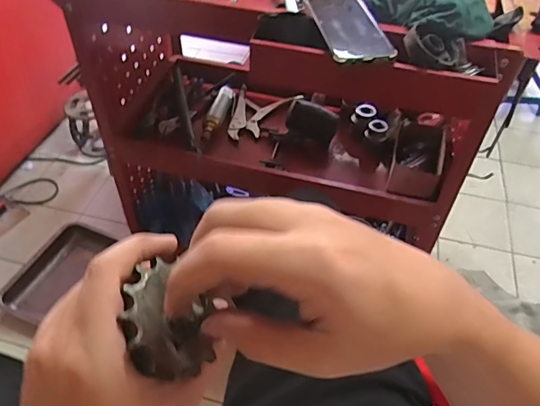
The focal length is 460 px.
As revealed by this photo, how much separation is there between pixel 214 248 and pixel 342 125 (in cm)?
85.0

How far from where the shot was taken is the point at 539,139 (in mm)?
1532

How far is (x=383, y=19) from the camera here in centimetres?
61.9

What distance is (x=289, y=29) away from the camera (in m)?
0.59

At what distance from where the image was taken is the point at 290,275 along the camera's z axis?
176 mm

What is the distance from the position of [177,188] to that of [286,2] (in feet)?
1.75

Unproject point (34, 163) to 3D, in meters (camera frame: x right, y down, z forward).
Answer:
(-0.705, -0.118, 1.367)

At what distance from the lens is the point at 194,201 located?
108.7cm

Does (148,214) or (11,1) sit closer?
(148,214)

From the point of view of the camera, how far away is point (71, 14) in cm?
69.4

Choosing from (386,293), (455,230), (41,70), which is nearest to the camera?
(386,293)

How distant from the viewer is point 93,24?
76.6 cm

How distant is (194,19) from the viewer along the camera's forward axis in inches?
40.45

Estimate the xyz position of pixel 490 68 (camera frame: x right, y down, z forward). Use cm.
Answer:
(26.4, -16.1, 55.7)

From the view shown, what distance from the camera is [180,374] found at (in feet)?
0.66

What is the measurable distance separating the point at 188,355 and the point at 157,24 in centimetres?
91.5

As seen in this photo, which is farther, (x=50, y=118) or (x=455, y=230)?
(x=50, y=118)

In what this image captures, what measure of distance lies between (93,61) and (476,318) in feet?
2.48

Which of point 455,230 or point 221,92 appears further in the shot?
point 455,230

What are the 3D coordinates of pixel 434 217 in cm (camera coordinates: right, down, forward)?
(28.6, 2.6, 80.0)

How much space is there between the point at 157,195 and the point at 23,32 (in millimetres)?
688

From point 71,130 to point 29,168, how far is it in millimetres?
168

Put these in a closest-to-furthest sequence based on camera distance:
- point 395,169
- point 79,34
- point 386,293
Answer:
point 386,293 → point 79,34 → point 395,169
